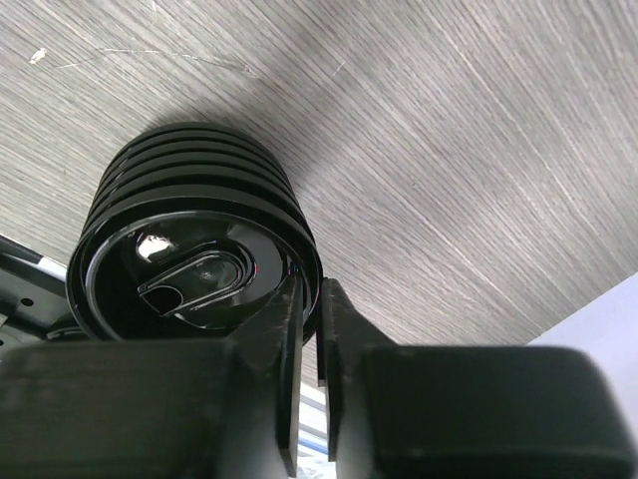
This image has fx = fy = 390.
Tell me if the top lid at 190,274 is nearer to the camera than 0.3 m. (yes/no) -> Yes.
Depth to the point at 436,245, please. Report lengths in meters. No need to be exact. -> 0.24 m.
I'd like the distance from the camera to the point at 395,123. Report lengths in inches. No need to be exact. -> 8 in.
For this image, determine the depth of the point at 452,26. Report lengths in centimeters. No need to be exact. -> 17 cm.
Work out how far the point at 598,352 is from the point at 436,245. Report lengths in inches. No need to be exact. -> 7 in.
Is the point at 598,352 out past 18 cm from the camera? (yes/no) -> Yes.
